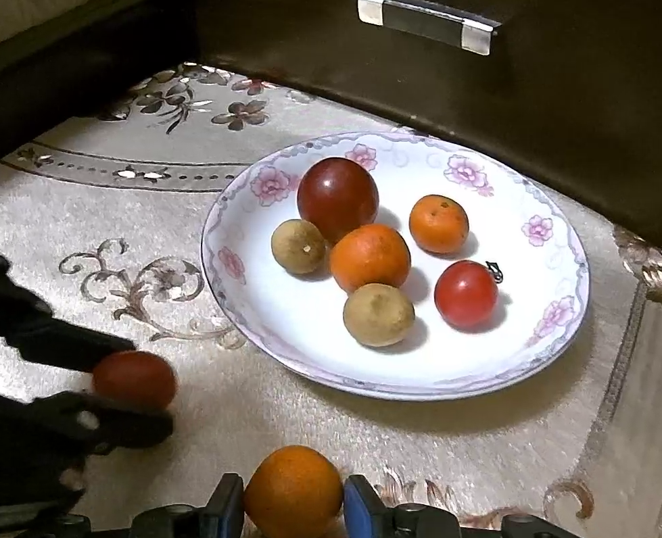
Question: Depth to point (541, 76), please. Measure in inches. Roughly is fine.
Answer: 11 in.

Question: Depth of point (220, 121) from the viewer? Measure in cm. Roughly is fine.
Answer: 37 cm.

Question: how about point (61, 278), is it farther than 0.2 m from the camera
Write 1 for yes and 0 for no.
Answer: 1

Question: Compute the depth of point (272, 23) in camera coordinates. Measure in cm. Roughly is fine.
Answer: 37 cm.

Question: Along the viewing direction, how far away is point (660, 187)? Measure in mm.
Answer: 257 mm.

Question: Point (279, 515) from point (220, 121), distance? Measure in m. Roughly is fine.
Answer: 0.31 m.

